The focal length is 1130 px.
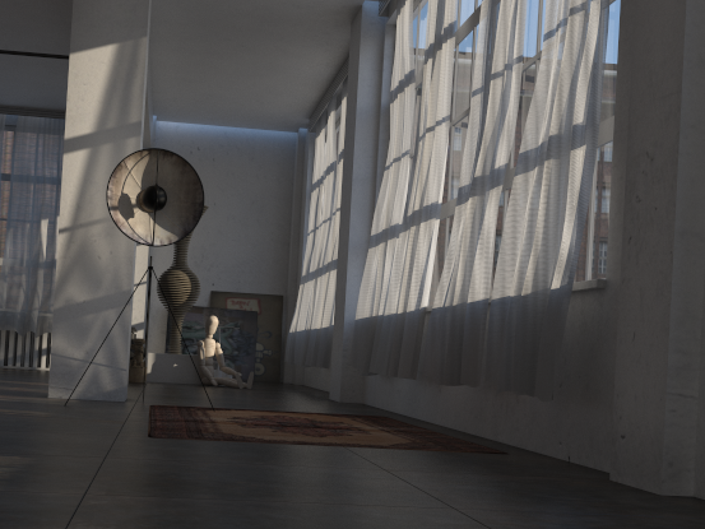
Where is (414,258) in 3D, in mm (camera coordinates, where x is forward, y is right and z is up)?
(8596, 471, 45)

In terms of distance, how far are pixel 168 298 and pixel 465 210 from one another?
8047 mm

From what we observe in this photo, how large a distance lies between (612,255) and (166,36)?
8842 mm

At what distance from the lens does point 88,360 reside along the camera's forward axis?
8.72 metres

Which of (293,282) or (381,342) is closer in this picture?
(381,342)

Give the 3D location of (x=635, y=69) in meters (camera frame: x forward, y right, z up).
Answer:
(4.72, 1.16, 0.80)

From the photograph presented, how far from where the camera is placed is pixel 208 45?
520 inches

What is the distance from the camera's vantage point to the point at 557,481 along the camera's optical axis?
4.44 meters

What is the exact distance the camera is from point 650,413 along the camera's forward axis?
14.1 feet

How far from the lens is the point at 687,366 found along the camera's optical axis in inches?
165

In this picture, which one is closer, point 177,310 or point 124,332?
point 124,332

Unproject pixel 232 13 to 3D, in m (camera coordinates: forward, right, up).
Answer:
(11.94, -1.26, 2.61)

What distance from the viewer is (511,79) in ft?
22.3

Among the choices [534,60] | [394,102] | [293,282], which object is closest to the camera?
[534,60]

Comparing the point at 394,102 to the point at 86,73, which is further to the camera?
the point at 394,102

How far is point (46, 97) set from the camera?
1644 cm

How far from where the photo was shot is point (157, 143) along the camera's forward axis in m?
17.8

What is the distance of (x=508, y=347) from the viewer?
18.9 ft

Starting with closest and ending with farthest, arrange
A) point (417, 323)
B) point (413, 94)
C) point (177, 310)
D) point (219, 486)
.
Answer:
point (219, 486) < point (417, 323) < point (413, 94) < point (177, 310)

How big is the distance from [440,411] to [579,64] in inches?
124

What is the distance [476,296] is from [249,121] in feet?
36.9

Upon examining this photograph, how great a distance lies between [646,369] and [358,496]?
1.41m

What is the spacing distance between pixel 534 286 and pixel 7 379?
8.18m
